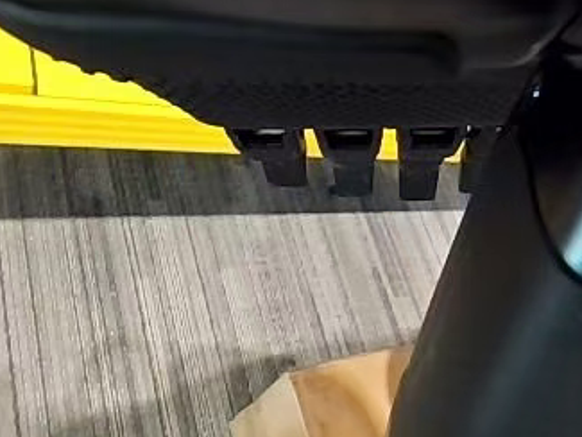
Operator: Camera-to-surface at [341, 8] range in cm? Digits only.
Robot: 5.4
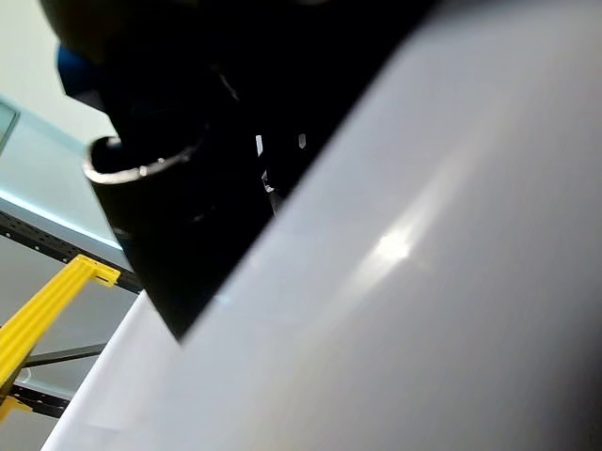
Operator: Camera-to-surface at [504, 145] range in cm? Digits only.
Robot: 4.9
